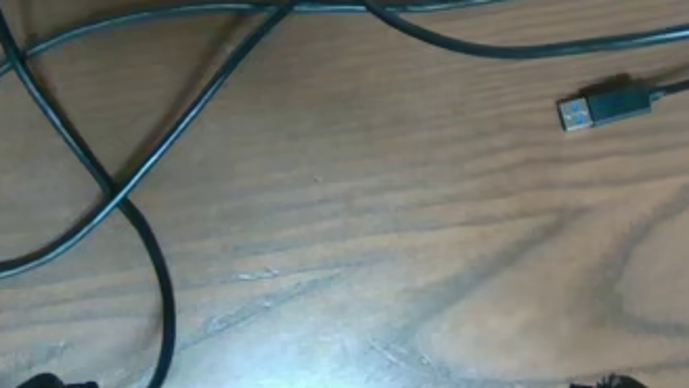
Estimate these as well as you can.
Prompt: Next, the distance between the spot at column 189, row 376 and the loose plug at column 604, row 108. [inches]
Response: Roughly 8.2 in

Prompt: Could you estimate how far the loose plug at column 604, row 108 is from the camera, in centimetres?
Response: Roughly 29.9 cm

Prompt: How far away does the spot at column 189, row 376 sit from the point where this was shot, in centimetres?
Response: Roughly 26.3 cm

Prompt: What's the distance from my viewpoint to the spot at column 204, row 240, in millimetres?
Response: Roughly 266 mm

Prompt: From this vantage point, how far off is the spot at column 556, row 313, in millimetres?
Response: Roughly 297 mm

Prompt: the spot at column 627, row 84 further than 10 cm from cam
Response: Yes

